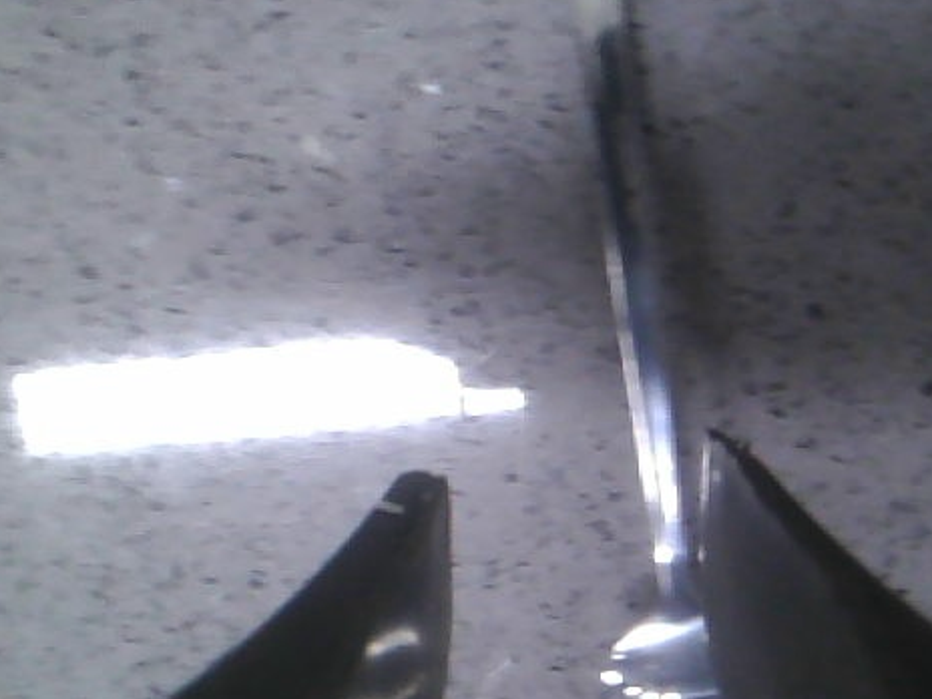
Q1. What's the distance between the gripper's fingertips and the spoon at <659, 683>?
A1. 10.0cm

